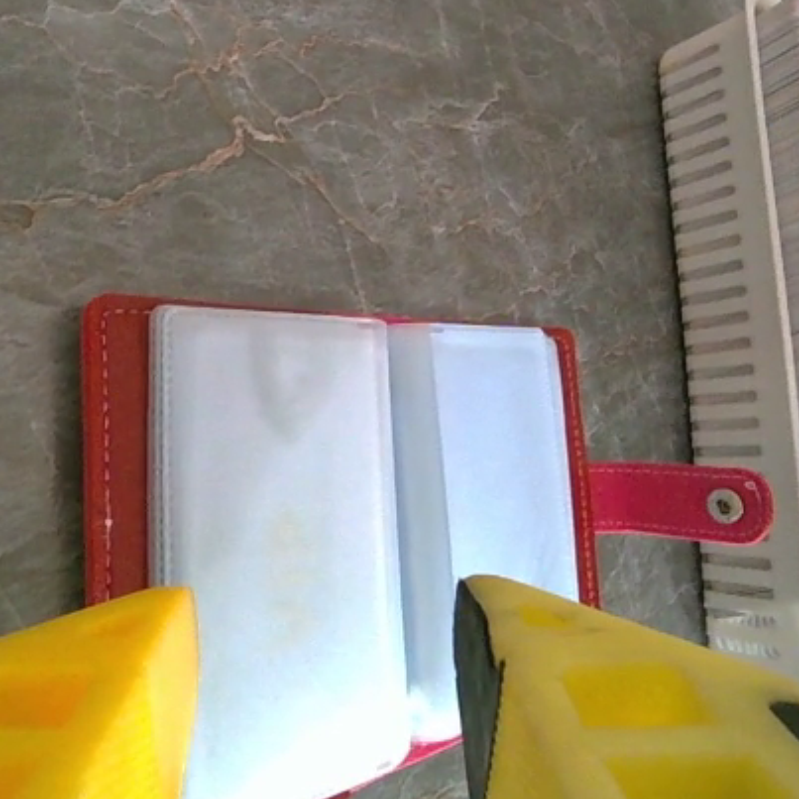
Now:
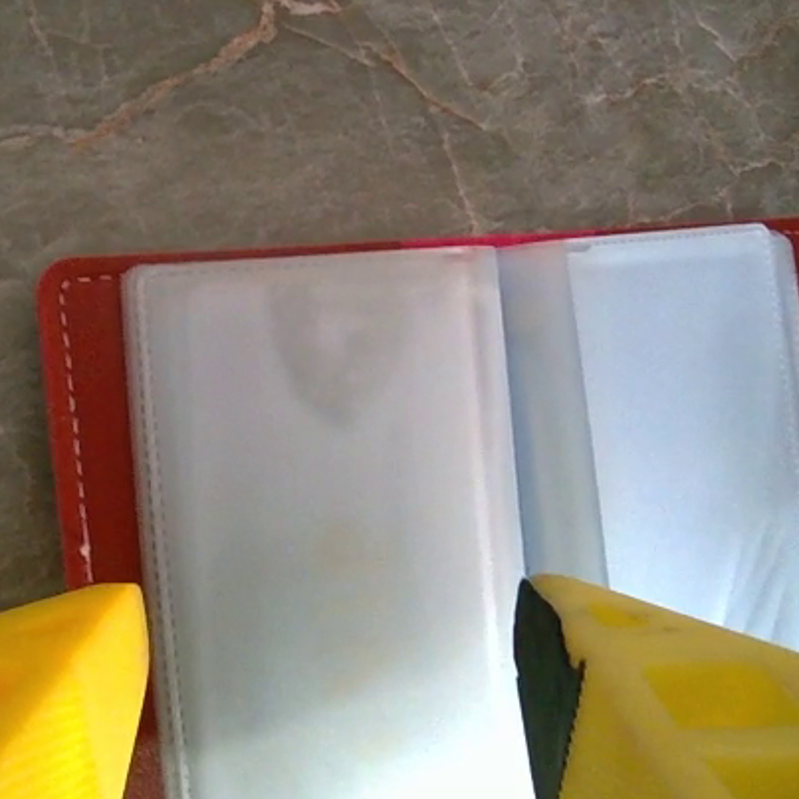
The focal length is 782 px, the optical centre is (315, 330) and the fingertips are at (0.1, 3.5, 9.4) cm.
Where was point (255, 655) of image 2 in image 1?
[226, 612]
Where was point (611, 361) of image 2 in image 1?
[455, 413]
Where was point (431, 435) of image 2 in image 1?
[346, 454]
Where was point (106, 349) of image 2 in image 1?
[131, 367]
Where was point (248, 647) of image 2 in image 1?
[222, 605]
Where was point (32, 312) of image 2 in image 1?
[68, 333]
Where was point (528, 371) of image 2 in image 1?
[403, 415]
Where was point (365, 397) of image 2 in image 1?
[306, 421]
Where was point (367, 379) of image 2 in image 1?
[308, 408]
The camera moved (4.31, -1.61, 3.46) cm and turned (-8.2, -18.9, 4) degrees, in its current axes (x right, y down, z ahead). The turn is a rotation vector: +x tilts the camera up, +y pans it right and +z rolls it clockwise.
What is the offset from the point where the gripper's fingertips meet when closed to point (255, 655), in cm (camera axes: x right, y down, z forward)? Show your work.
In image 1: (226, 612)
Lens distortion: small
Without the rotation = (226, 612) rotated by (8.2, 18.9, -4) degrees = (502, 491)
Parallax in x = 502 − 255 = 247 px
Pixels from centre = 502 − 315 = 187 px
Depth = (focal length × move right − pixels from centre × move ahead) ÷ parallax = (782 × 4.31 − 187 × 3.46) ÷ 247 = (3370.42 − 647.02) ÷ 247 = 2723.4 ÷ 247 = 11.0 cm
Right of the camera = (x − centre x) × depth ÷ focal length = (255 − 315) × 11.0 ÷ 782 = -0.8 cm
Down from the camera = (y − centre y) × depth ÷ focal length = (655 − 330) × 11.0 ÷ 782 = 4.6 cm
From the fingertips = (right, down, depth) − fingertips = (-0.8, 4.6, 11.0) − (0.1, 3.5, 9.4) = (-0.9, 1.1, 1.6) cm
Would the fingertips close on that exact spot? maybe
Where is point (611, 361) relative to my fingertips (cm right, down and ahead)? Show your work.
In image 1: (455, 413)
Lens distortion: small
Without the rotation = (455, 413) rotated by (8.2, 18.9, -4) degrees = (751, 282)
Parallax in x = 751 − 611 = 140 px
Pixels from centre = 751 − 315 = 436 px
Depth = (focal length × move right − pixels from centre × move ahead) ÷ parallax = (782 × 4.31 − 436 × 3.46) ÷ 140 = (3370.42 − 1508.56) ÷ 140 = 1861.86 ÷ 140 = 13.3 cm
Right of the camera = (x − centre x) × depth ÷ focal length = (611 − 315) × 13.3 ÷ 782 = 5.0 cm
Down from the camera = (y − centre y) × depth ÷ focal length = (361 − 330) × 13.3 ÷ 782 = 0.5 cm
From the fingertips = (right, down, depth) − fingertips = (5.0, 0.5, 13.3) − (0.1, 3.5, 9.4) = (4.9, -3.0, 3.9) cm
Would the fingertips close on that exact spot? no
